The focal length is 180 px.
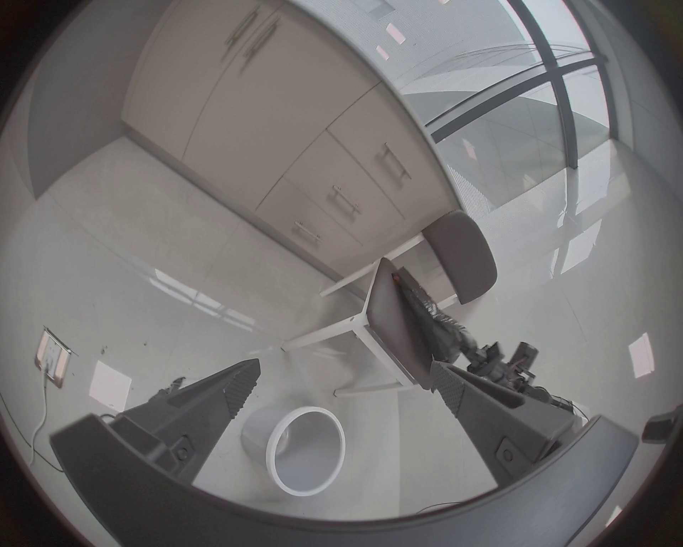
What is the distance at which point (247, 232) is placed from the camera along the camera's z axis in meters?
0.783

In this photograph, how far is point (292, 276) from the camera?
0.885 metres

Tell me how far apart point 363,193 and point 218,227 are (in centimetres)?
60.8

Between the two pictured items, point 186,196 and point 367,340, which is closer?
point 367,340

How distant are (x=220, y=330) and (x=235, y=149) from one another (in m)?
0.617

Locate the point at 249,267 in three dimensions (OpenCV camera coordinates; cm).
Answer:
(-38.5, -2.1, 71.8)

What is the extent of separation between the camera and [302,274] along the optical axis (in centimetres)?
94.1

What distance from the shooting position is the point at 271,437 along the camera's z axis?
11.67 inches

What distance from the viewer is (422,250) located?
83.5 cm

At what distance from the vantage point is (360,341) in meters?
1.051

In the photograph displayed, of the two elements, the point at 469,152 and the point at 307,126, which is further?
the point at 469,152

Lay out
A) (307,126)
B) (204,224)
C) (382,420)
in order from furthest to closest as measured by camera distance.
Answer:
1. (382,420)
2. (204,224)
3. (307,126)

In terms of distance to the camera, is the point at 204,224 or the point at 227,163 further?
the point at 204,224

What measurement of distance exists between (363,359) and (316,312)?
15.68 inches

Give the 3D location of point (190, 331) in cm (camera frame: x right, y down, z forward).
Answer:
(-46.2, 17.9, 44.9)

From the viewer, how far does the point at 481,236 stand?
58.3cm

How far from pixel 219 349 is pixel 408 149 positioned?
2.888 ft

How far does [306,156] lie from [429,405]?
140.4 cm

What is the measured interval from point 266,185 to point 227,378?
70.3 cm

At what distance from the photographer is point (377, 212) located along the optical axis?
692mm

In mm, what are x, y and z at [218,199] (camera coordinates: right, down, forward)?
(-566, -338, 714)

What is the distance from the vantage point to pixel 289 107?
0.415m

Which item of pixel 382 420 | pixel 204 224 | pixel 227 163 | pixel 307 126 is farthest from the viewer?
pixel 382 420
